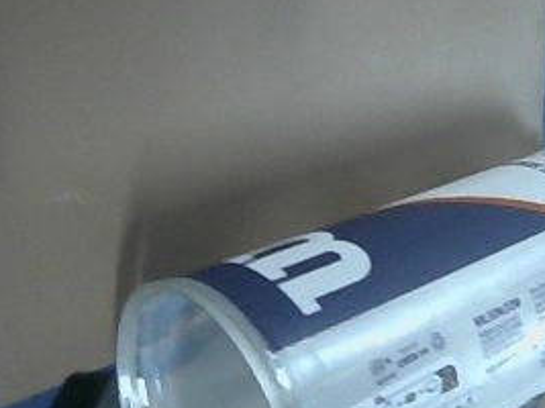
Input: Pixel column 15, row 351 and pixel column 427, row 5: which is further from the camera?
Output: pixel column 427, row 5
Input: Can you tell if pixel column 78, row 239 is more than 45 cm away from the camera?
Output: nope
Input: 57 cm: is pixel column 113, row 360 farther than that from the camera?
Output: nope
